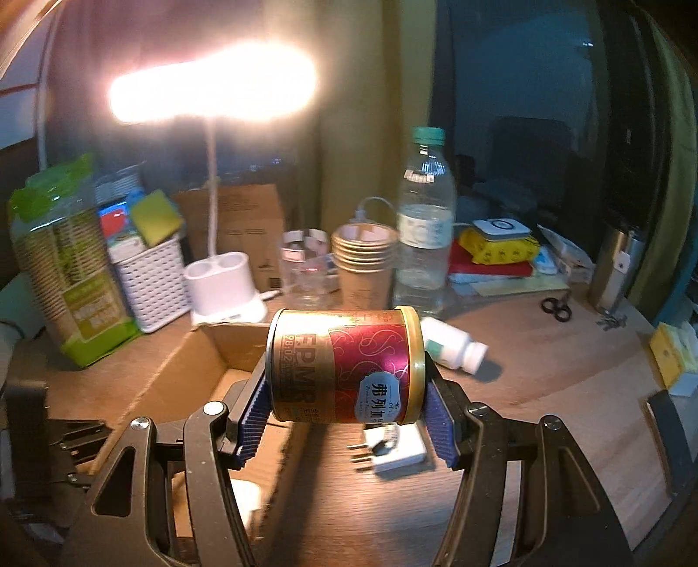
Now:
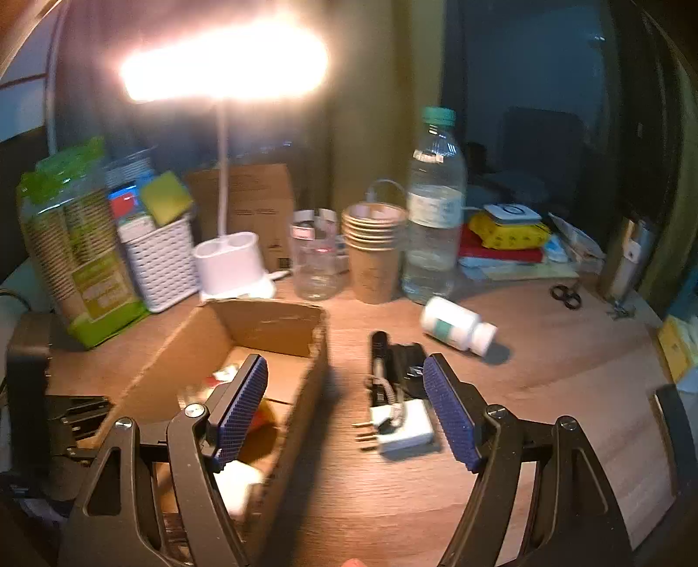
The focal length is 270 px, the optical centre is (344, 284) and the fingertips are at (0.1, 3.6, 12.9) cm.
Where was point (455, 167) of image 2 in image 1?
[445, 186]
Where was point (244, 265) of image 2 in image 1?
[235, 286]
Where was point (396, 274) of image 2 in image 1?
[387, 293]
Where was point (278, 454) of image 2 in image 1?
[277, 479]
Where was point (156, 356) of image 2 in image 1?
[151, 380]
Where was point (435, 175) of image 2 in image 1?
[425, 195]
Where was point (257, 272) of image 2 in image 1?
[248, 293]
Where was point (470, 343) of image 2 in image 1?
[461, 362]
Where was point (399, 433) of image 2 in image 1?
[393, 454]
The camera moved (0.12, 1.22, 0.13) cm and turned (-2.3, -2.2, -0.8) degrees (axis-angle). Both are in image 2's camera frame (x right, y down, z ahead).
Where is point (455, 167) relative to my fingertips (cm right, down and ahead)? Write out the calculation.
In image 1: (445, 186)
Lens distortion: too large to triangulate
Depth ≈ 23.9 cm
Right of the camera ≈ 11.3 cm
Down from the camera ≈ -11.9 cm
From the fingertips = (right, down, depth) − fingertips = (11.3, -11.9, 23.9) − (0.1, 3.6, 12.9) = (11.2, -15.5, 11.0) cm
Between the fingers? no
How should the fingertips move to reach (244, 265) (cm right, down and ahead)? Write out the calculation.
In image 1: (235, 286)
Lens distortion: small
With the camera's turn undone = (235, 286) rotated by (2.3, 2.2, 0.8) degrees = (247, 274)
Shift in y = 274 − 265 = 9 px, too small to triangulate
Depth ≈ 33.8 cm
Right of the camera ≈ -13.2 cm
Down from the camera ≈ -2.5 cm
From the fingertips = (right, down, depth) − fingertips = (-13.2, -2.5, 33.8) − (0.1, 3.6, 12.9) = (-13.3, -6.1, 20.9) cm
Between the fingers? no
